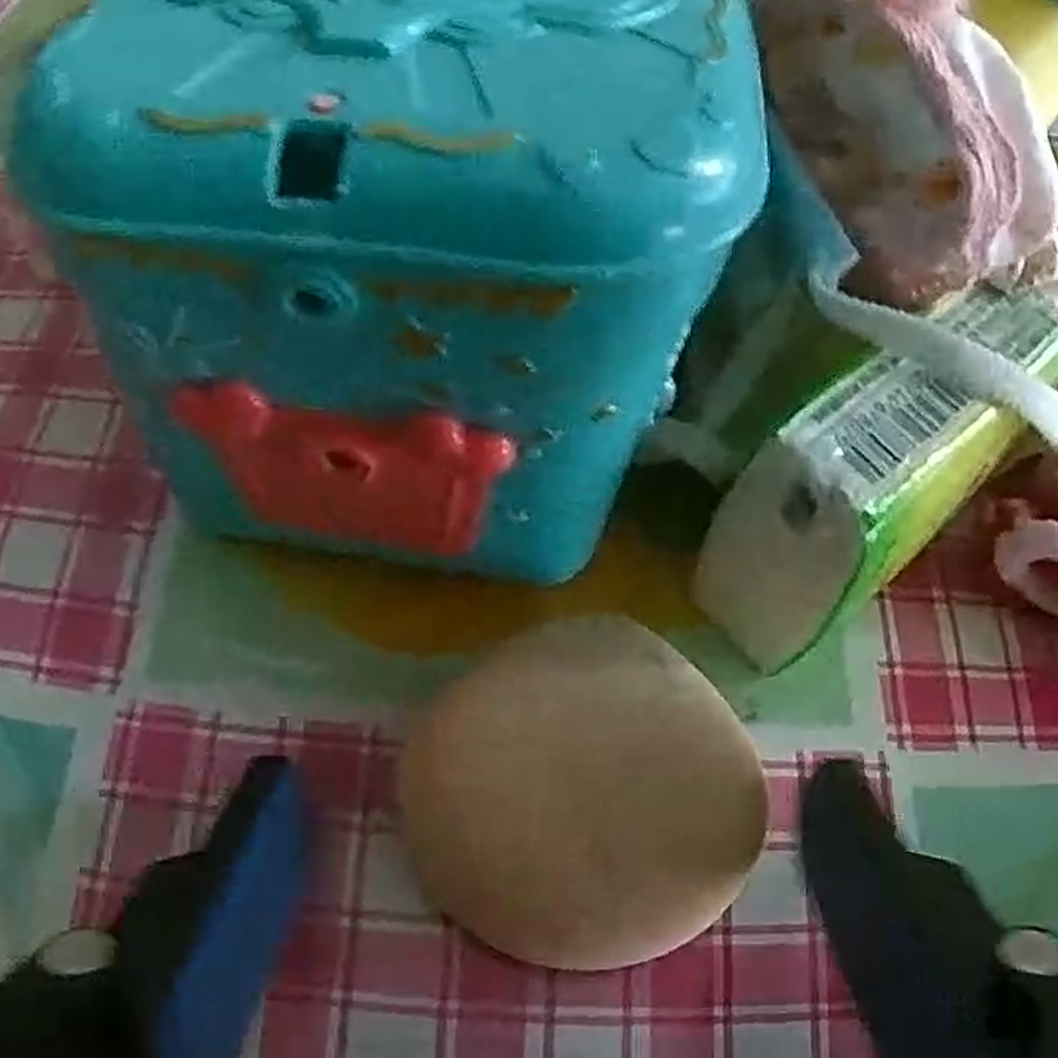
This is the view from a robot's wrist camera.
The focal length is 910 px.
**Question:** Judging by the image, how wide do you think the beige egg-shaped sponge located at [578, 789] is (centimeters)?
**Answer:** 4.8 cm

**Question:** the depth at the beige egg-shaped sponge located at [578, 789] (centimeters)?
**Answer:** 11.3 cm

